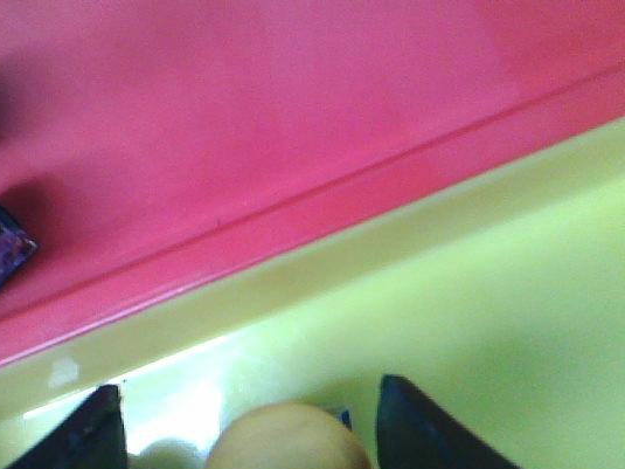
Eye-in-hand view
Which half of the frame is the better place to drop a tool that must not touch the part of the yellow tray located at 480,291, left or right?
left
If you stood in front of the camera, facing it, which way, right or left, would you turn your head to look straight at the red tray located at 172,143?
right
